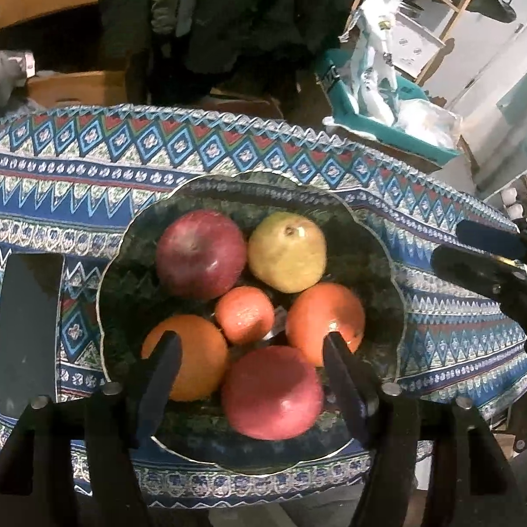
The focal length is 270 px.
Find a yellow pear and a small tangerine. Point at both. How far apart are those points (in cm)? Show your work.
Yellow pear: at (287, 253), depth ≈ 18.7 cm
Small tangerine: at (246, 316), depth ≈ 19.2 cm
Gap in the image plane ≈ 5.4 cm
Depth gap = 19.2 - 18.7 = 0.5 cm
Straight-line distance = √(gap in the image plane² + depth gap²) = √(5.4² + 0.5²) = 5.4 cm
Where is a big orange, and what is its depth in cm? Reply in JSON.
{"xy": [324, 318], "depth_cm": 18.7}
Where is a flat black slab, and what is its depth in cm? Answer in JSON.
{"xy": [26, 334], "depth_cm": 17.3}
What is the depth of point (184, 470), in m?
0.162
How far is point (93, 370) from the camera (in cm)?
18.9
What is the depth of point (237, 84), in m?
0.668
